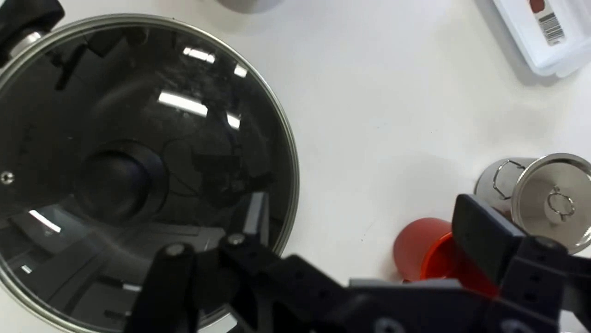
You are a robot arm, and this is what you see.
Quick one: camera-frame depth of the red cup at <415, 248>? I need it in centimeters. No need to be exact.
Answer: 34
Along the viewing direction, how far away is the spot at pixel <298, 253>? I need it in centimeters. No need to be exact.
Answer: 38
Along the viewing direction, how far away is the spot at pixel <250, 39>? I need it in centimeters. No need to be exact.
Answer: 37
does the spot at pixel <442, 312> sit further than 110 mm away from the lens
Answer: no
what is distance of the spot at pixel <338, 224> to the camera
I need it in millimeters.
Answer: 387
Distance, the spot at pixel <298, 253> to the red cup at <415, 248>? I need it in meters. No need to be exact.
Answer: 0.13
